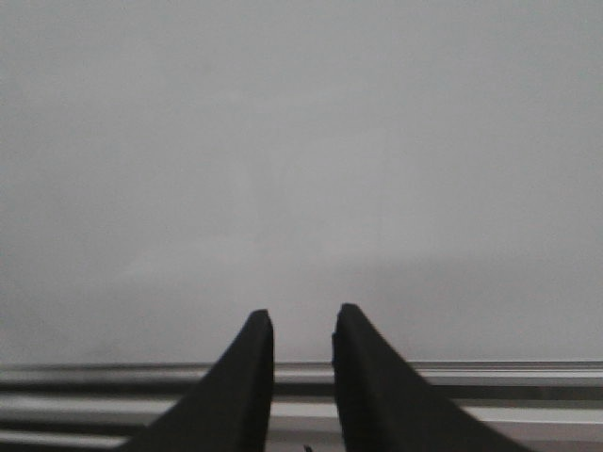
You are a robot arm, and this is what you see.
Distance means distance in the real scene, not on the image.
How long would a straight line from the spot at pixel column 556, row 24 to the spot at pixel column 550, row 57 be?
1.5 cm
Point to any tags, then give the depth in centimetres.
not in this picture
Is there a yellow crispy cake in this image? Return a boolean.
false
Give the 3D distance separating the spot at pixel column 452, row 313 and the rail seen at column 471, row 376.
5.2 cm
